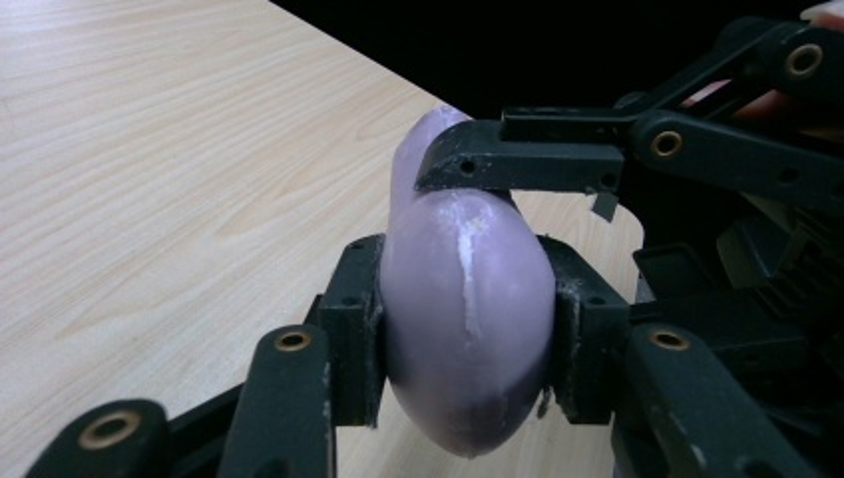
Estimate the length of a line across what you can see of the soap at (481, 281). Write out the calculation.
Physical span: about 3.2 cm
Opposite edges: (381, 281), (554, 281)
Span in the image = 554 - 381 = 173 px
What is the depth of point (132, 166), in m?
0.28
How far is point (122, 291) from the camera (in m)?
0.22
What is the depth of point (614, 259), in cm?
37.6
